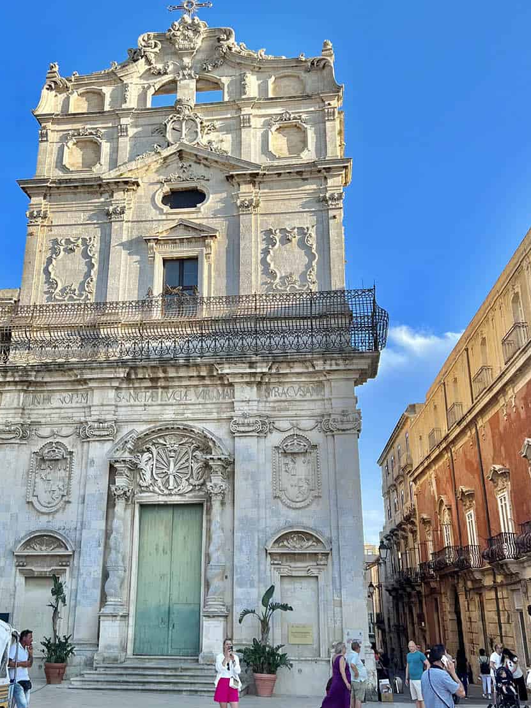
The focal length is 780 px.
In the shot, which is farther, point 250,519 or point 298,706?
point 250,519

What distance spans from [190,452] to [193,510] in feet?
4.92

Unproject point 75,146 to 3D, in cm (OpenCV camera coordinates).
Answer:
(-640, -697, 2561)

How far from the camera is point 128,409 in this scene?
2164 cm

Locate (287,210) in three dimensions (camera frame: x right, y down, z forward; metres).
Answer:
(0.67, -4.42, 23.81)

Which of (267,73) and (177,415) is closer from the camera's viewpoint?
(177,415)

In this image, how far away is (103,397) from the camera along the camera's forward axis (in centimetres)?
2168

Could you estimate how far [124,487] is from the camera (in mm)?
20805

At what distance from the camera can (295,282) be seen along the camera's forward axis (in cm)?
2282

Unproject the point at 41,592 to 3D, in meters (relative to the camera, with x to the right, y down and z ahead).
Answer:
(-5.80, 6.14, 20.53)

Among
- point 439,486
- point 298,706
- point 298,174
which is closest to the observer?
point 298,706

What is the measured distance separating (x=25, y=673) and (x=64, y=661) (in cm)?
843

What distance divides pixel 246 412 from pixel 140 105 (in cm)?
1172

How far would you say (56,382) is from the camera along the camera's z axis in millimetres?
21987

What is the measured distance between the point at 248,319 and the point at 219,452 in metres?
3.84

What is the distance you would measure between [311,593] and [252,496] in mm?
2742

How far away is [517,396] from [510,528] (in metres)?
4.47

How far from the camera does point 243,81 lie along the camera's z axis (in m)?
25.7

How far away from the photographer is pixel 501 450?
27282 mm

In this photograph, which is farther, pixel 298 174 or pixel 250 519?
pixel 298 174

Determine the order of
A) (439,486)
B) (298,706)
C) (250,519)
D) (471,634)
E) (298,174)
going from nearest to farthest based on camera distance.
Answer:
(298,706)
(250,519)
(298,174)
(471,634)
(439,486)

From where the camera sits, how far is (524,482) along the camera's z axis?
2452 cm

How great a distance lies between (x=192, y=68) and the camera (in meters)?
26.3
